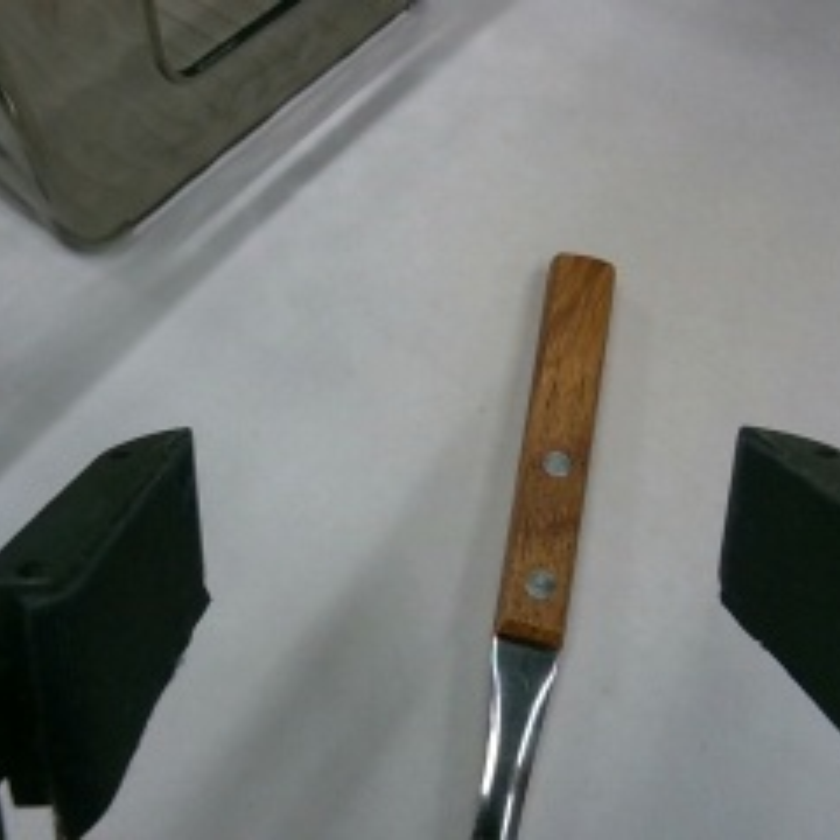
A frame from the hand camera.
What would you say the width of the wooden handle is, in cm?
1.3 centimeters
